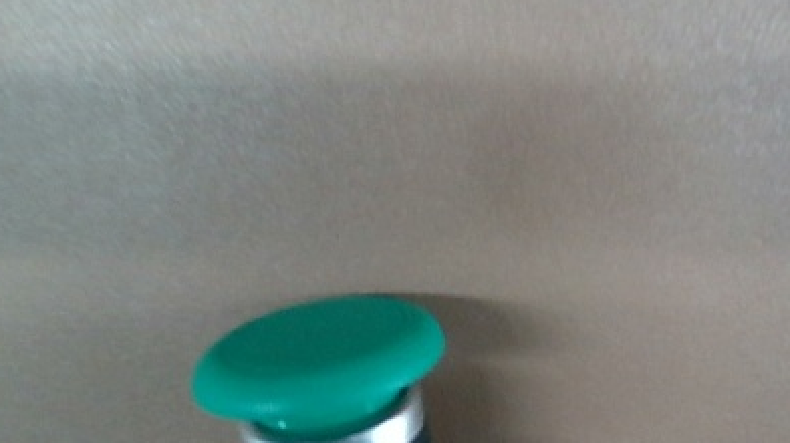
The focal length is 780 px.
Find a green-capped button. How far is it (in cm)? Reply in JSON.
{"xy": [315, 371], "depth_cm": 11.3}
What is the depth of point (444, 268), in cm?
13.4
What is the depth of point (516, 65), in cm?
12.4
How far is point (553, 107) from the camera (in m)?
0.126
